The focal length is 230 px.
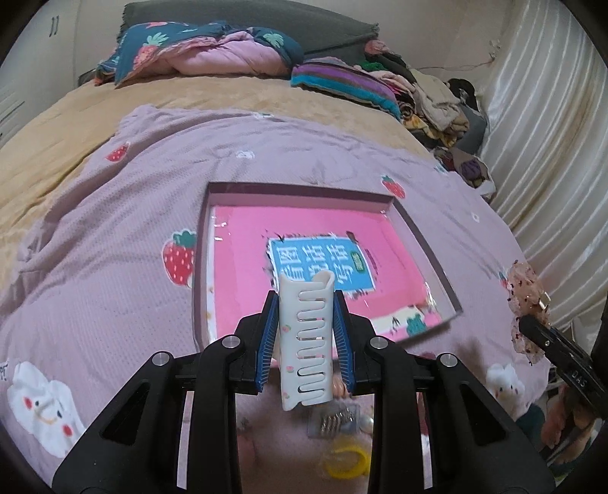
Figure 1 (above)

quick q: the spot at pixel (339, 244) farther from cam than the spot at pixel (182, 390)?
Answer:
yes
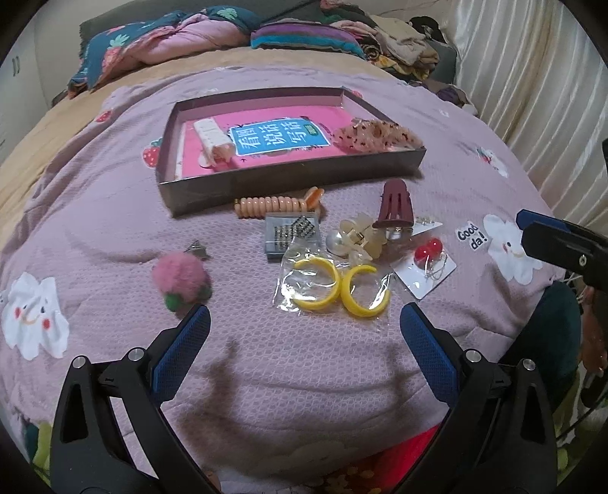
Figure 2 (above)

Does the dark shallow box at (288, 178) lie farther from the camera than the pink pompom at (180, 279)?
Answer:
yes
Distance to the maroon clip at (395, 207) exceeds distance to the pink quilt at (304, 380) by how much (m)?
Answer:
0.077 m farther.
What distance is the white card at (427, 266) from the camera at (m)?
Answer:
Roughly 0.186 m.
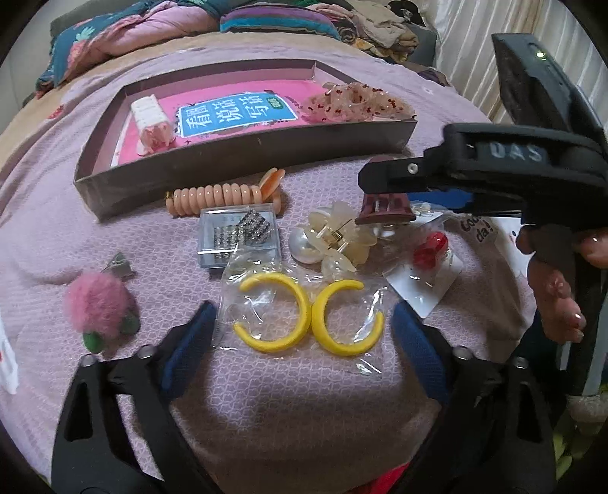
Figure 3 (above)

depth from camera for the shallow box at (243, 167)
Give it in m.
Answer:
About 0.156 m from the camera.
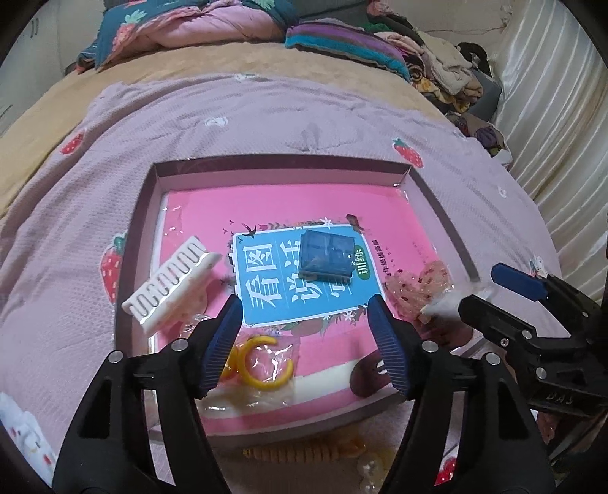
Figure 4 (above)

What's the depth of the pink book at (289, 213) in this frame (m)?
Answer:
The camera is 0.227 m from the pink book at (289, 213).
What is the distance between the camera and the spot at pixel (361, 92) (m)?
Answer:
It's about 0.520 m away.
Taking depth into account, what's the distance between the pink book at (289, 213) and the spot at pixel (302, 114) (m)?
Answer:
Just about 0.218 m.
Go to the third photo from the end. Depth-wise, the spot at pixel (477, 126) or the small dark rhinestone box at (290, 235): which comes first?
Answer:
The small dark rhinestone box at (290, 235) is the nearer one.
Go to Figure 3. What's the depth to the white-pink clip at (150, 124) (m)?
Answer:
Roughly 0.134 m from the viewpoint.
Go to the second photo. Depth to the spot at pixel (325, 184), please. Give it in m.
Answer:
Close to 0.237 m.
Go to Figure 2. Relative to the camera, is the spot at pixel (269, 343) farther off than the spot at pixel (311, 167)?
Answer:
no
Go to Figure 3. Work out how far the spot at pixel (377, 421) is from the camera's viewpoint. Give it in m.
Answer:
The spot at pixel (377, 421) sits about 0.087 m away.
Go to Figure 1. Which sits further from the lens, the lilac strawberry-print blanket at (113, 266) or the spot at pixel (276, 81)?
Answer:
The spot at pixel (276, 81) is farther.
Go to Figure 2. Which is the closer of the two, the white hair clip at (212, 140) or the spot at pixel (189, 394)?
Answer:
The spot at pixel (189, 394) is closest.
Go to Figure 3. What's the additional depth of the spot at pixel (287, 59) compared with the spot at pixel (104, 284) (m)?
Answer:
About 0.200 m.
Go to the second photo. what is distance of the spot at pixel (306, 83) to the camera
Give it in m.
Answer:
Around 0.459 m.
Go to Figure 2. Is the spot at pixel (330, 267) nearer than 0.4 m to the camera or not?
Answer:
yes
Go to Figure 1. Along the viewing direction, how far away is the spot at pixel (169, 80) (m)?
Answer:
0.750 m or so.
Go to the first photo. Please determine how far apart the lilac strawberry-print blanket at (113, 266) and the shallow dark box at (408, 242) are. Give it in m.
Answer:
Approximately 0.414 m.
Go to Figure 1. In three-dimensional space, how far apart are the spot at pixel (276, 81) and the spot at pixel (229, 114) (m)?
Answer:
Around 0.685 m, point to point.
